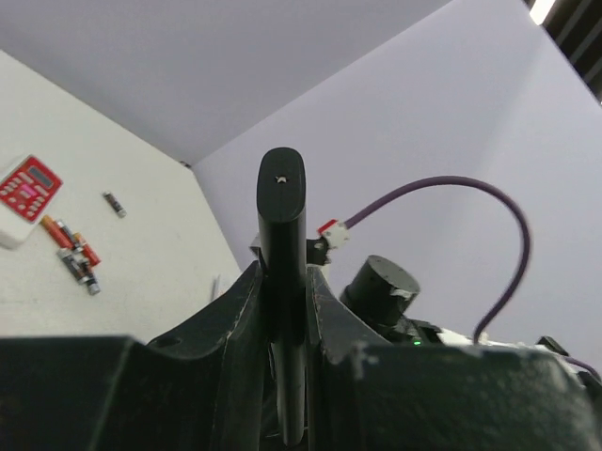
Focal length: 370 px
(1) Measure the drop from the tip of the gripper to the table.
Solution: 25 centimeters
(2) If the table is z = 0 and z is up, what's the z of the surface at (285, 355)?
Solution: 24 centimeters
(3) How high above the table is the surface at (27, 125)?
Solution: 0 centimeters
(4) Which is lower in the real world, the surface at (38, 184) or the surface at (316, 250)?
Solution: The surface at (38, 184)
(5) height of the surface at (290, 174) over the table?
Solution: 27 centimeters
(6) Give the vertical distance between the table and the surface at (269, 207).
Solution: 26 centimeters
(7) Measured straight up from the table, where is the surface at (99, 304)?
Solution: 0 centimeters
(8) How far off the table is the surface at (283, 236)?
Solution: 26 centimeters
